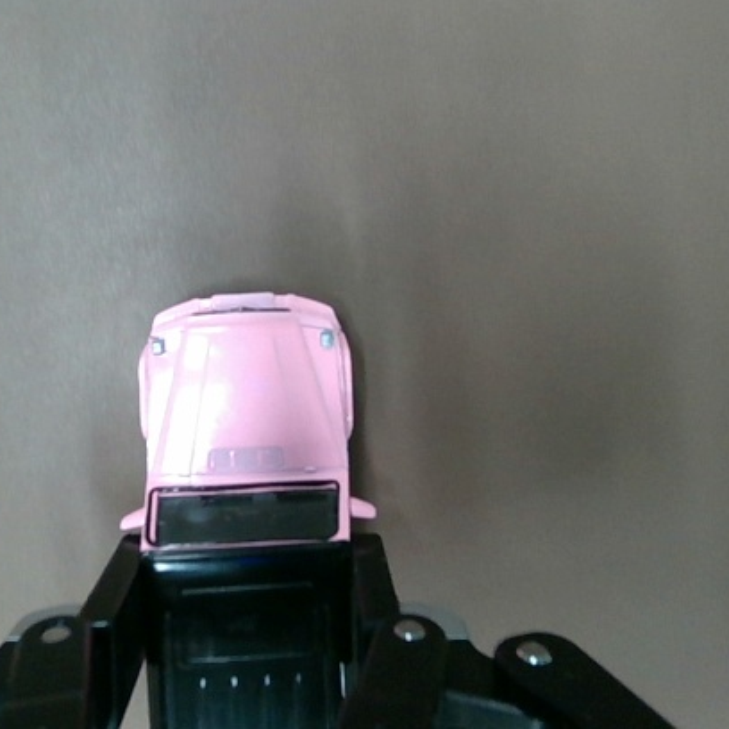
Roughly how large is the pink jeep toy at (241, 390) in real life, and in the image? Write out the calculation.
Actual size ≈ 5.6 cm
Endpoints: (237, 295), (249, 543)
Size in pixels = √((249 − 237)² + (543 − 295)²) = 248 px
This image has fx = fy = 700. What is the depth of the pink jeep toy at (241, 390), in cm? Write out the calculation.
Depth = focal length × actual size ÷ size in pixels = 700 × 5.6 ÷ 248 = 15.8 cm
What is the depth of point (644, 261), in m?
0.185
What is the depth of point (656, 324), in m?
0.185
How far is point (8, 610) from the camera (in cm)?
18.2
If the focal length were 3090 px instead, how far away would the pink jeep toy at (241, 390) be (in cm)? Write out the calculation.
Depth = focal length × actual size ÷ size in pixels = 3090 × 5.6 ÷ 248 = 69.8 cm
